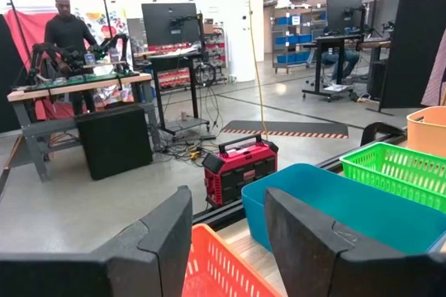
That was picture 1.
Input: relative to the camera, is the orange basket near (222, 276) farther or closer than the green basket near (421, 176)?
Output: closer
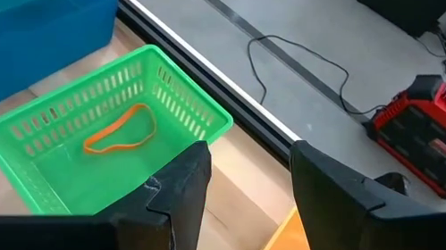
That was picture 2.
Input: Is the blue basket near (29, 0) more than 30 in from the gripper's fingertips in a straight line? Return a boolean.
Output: false
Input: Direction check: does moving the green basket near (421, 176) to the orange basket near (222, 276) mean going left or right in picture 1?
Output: left
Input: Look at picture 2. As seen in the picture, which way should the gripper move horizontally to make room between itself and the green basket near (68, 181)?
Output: right
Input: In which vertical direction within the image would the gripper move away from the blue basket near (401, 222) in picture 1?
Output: up
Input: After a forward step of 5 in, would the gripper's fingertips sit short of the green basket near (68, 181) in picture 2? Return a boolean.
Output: false
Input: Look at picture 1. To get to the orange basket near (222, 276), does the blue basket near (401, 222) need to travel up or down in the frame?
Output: down
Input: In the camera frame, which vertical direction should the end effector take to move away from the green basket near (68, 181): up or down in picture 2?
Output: up
